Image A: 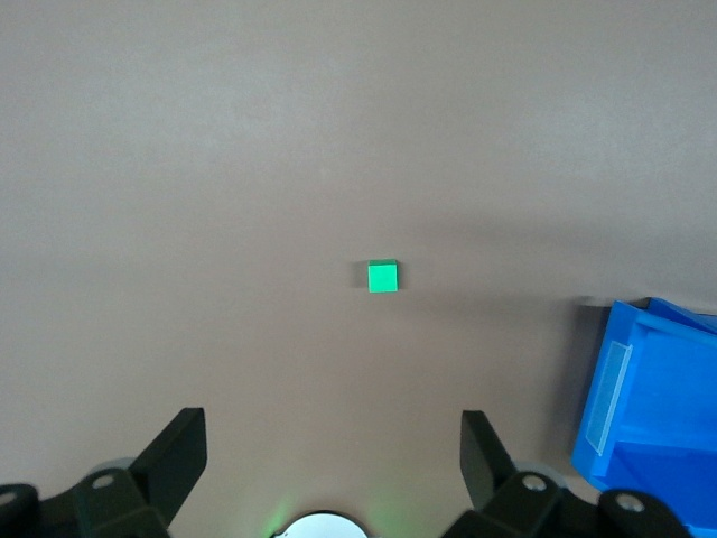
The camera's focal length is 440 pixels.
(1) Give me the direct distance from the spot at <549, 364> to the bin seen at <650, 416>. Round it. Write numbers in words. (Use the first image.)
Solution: sixteen centimetres
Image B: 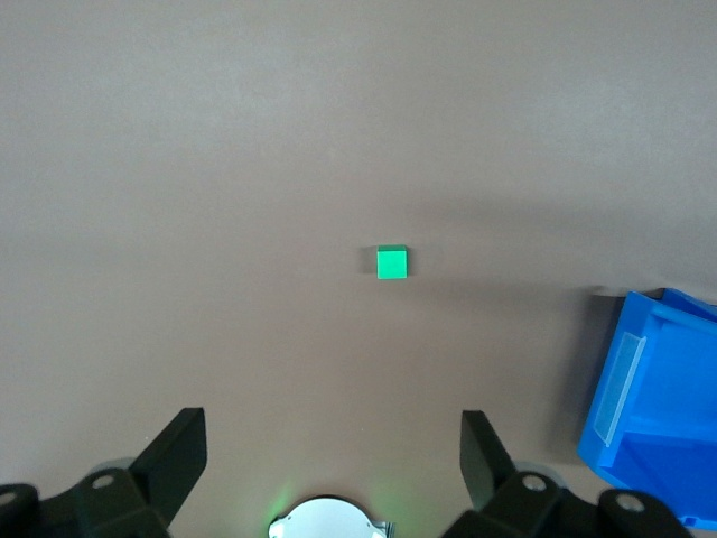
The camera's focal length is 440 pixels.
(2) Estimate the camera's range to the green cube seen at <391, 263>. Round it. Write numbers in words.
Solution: fifty-one centimetres
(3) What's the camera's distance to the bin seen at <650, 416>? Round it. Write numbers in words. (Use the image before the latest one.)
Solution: fifty-seven centimetres
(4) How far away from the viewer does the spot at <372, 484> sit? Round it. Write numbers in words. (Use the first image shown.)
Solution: sixty-one centimetres
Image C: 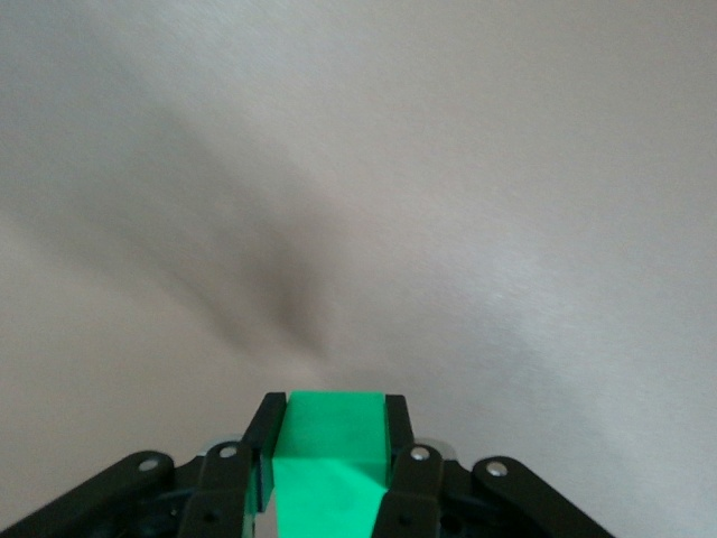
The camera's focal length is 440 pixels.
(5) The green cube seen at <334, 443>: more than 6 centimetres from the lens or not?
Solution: yes
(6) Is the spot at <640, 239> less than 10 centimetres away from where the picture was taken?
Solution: no
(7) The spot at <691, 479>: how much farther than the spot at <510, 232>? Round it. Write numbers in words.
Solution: four centimetres
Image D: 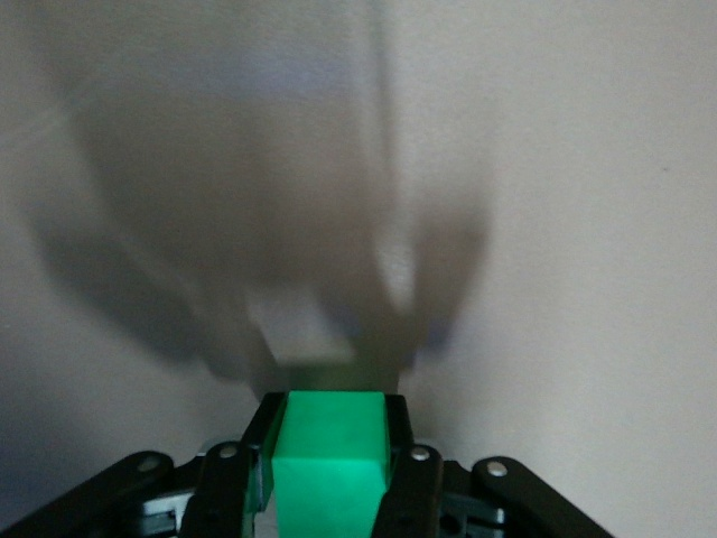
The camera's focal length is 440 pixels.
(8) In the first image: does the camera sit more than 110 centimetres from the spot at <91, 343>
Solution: no
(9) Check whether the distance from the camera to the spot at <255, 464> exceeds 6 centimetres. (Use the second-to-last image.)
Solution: yes
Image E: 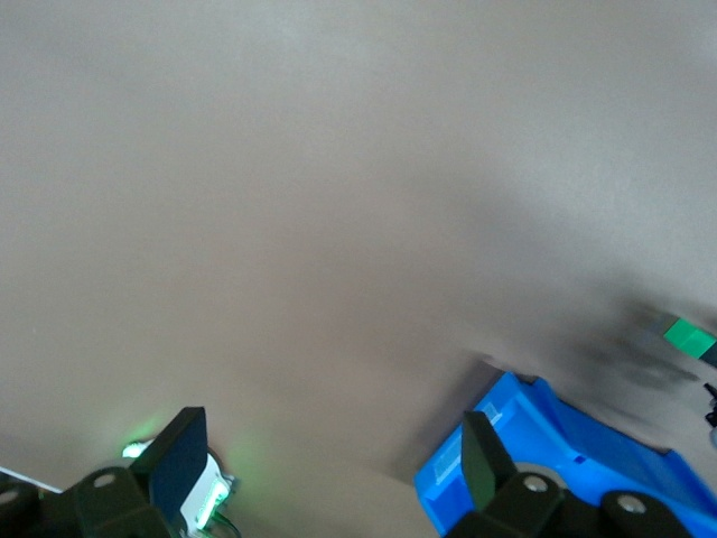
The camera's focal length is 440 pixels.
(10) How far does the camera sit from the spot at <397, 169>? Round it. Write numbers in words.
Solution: fifty centimetres
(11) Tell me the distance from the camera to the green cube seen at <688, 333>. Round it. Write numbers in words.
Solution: fifty-one centimetres
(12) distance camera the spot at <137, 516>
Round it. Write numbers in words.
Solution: nine centimetres
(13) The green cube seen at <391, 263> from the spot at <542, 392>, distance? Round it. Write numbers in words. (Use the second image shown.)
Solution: twenty-seven centimetres
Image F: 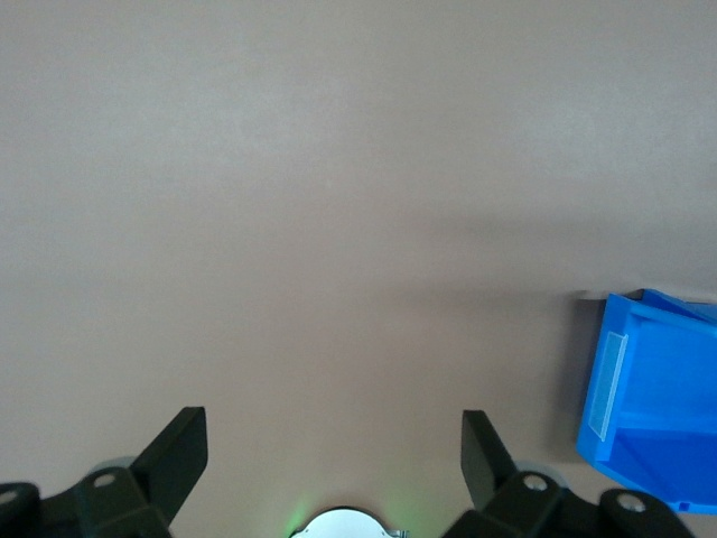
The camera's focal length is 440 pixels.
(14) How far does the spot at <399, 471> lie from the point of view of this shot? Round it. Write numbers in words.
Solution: sixty-three centimetres
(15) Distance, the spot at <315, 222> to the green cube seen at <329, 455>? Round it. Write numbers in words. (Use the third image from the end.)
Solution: seven centimetres
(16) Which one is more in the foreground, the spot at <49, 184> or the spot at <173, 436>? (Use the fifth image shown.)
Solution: the spot at <173, 436>
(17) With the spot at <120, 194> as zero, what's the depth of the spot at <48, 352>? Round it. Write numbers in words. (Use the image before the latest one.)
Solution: nine centimetres
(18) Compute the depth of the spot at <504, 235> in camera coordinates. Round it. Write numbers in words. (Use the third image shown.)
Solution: twenty-one centimetres
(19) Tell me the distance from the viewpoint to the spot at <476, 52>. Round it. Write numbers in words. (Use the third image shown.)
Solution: nineteen centimetres
